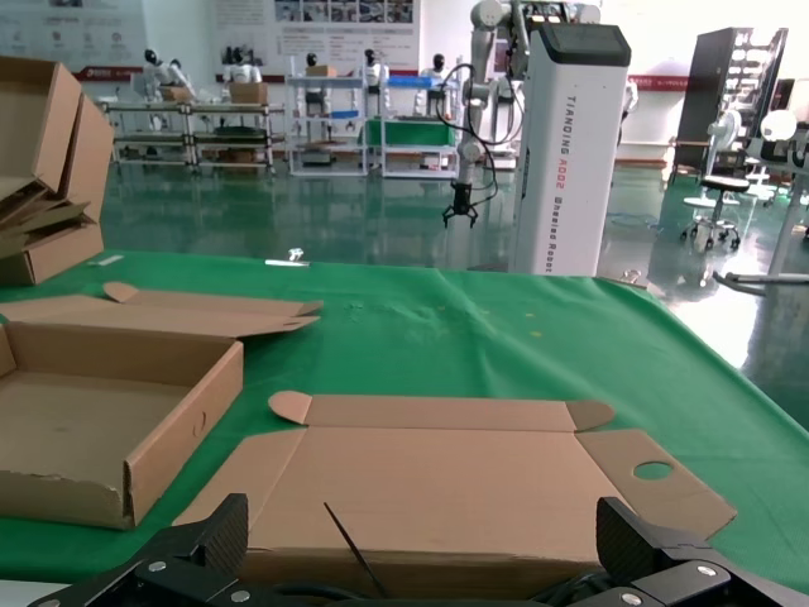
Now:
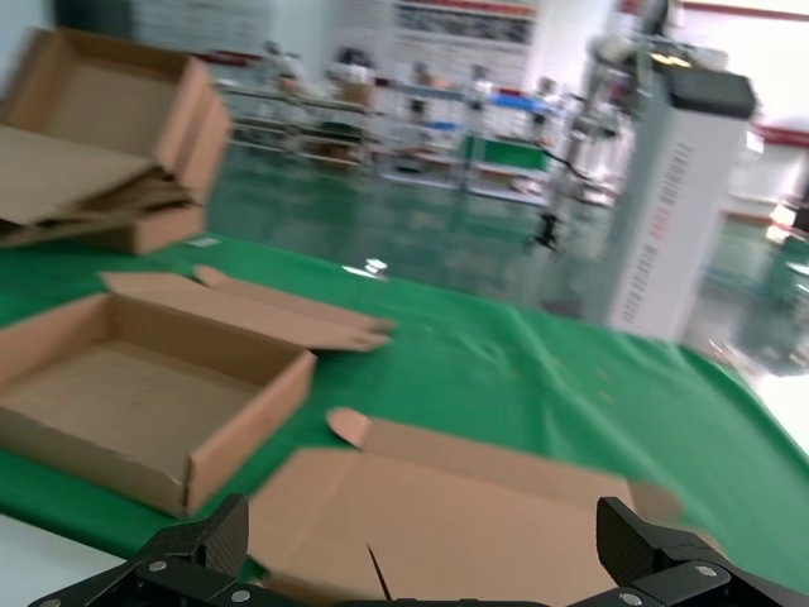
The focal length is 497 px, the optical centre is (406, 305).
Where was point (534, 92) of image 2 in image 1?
[429, 70]
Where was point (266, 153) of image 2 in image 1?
[165, 168]
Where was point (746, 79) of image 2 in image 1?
[615, 27]
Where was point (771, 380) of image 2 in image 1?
[685, 304]
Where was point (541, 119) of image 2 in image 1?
[440, 95]
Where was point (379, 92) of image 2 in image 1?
[275, 90]
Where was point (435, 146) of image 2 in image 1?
[340, 136]
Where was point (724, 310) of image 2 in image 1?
[636, 249]
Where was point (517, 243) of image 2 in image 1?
[437, 219]
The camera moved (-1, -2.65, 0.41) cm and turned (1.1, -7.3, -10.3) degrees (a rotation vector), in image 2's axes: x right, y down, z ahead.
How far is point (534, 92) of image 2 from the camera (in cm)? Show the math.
Same point in image 1: (429, 70)
Lens distortion: small
Without the rotation = (429, 70) rotated by (-1.1, 7.3, 10.3) degrees = (534, 91)
Shift in y = 91 - 92 = -1 px, too small to triangulate
Estimated depth ≈ 564.5 cm
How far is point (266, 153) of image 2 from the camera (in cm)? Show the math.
Same point in image 1: (165, 168)
Lens distortion: small
Without the rotation = (165, 168) rotated by (-1.1, 7.3, 10.3) degrees = (265, 151)
Shift in y = 151 - 153 = -2 px, too small to triangulate
Estimated depth ≈ 636.8 cm
